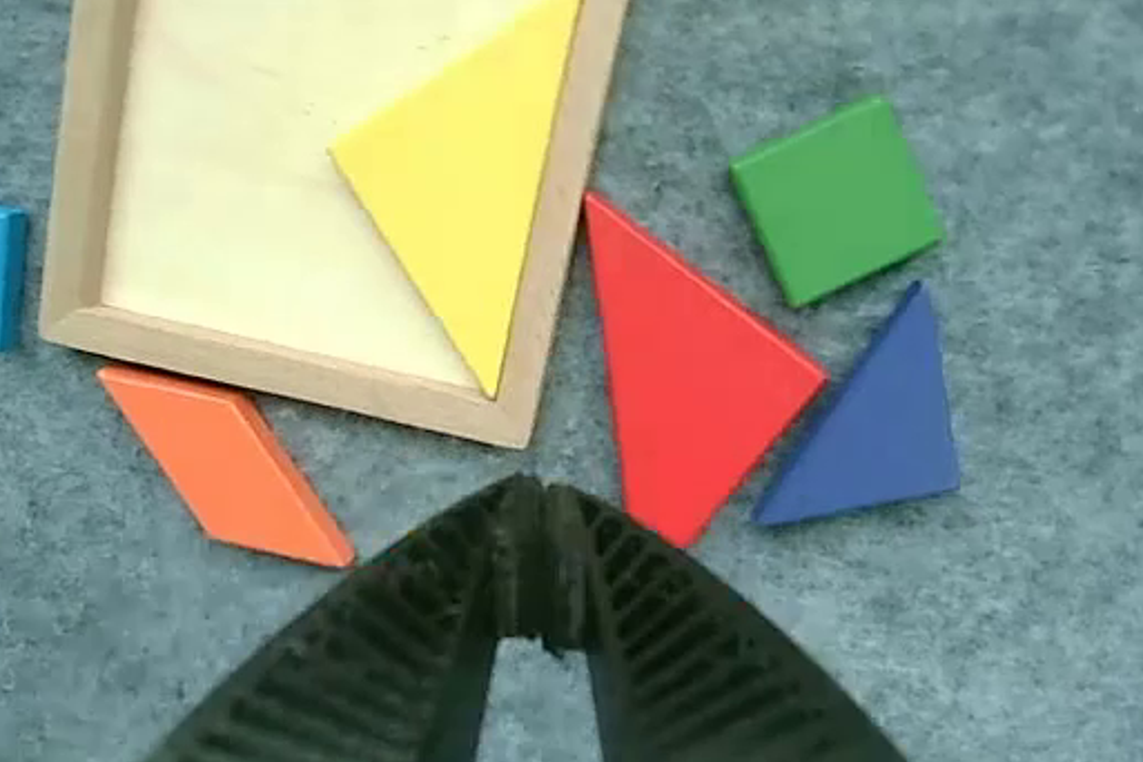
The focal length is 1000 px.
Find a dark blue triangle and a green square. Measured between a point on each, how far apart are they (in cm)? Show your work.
Dark blue triangle: pixel (876, 448), depth ≈ 22.2 cm
Green square: pixel (832, 192), depth ≈ 21.4 cm
Gap in the image plane ≈ 5.7 cm
Depth gap = 22.2 − 21.4 = 0.8 cm
Total distance = √(gap in the image plane² + depth gap²) = √(5.7² + 0.8²) = 5.8 cm
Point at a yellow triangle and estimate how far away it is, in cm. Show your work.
Location: (444, 165)
Edge pixels: (336, 143), (537, 186)
Size in the image = √((537 − 336)² + (186 − 143)²) = 206 px
Physical size ≈ 4.6 cm
Distance from the camera = focal length × physical size ÷ size in the image = 1000 × 4.6 ÷ 206 = 22.3 cm
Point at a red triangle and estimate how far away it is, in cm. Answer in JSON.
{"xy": [707, 382], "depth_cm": 22.4}
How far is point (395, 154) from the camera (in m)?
0.222
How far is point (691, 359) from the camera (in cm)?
22.3
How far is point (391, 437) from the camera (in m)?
0.243
